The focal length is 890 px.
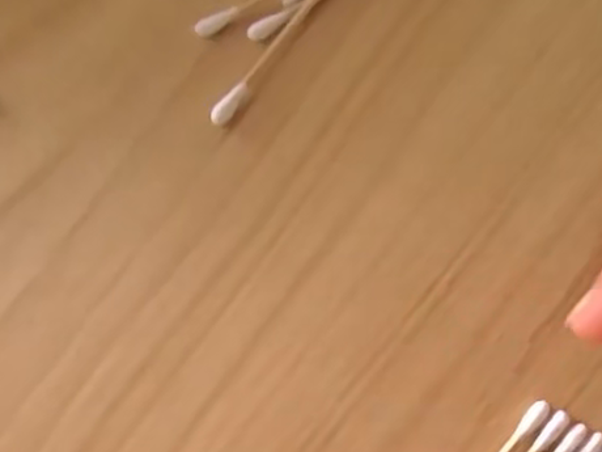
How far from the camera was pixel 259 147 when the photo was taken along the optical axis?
25.1 centimetres

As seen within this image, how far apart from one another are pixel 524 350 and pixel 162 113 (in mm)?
119

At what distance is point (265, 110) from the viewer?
0.826 feet

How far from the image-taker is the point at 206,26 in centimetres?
25.4

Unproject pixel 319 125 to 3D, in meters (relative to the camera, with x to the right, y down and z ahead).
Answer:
(0.005, -0.028, 0.250)

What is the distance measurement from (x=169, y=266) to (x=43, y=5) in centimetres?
8.5

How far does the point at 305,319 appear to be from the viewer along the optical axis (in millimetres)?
245

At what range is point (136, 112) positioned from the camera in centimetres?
25.5

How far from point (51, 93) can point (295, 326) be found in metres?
0.096

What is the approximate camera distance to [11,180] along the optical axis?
0.845 ft

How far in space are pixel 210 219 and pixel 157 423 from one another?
0.056 meters

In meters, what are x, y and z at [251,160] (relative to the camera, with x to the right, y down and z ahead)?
(-0.014, -0.018, 0.251)

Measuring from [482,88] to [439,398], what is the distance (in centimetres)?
8.6

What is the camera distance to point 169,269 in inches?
9.85

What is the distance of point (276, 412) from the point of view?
0.241 m

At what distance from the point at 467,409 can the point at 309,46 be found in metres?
0.109

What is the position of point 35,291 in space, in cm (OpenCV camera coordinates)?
(-7.3, 1.8, 25.2)

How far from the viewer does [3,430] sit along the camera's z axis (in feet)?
0.817
